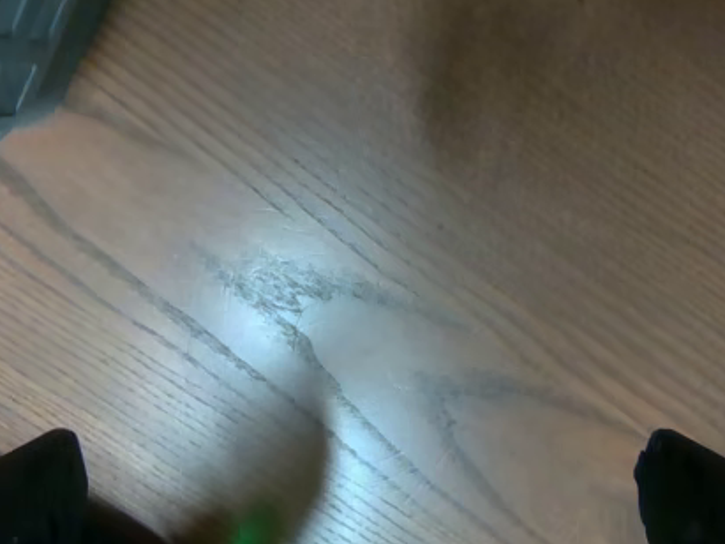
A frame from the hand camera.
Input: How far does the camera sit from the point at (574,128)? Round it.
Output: Roughly 24 centimeters from the viewpoint.
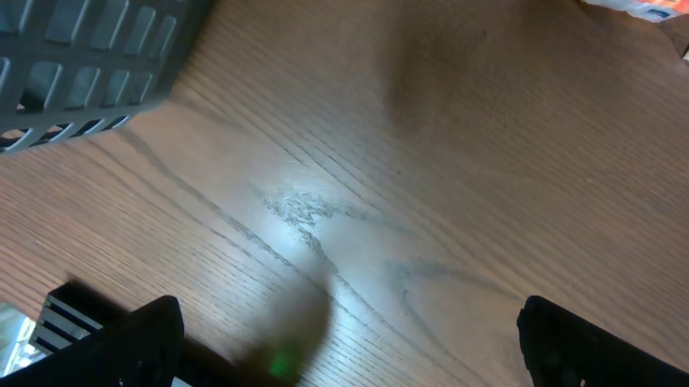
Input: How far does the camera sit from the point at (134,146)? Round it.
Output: Roughly 27 centimeters from the viewpoint.
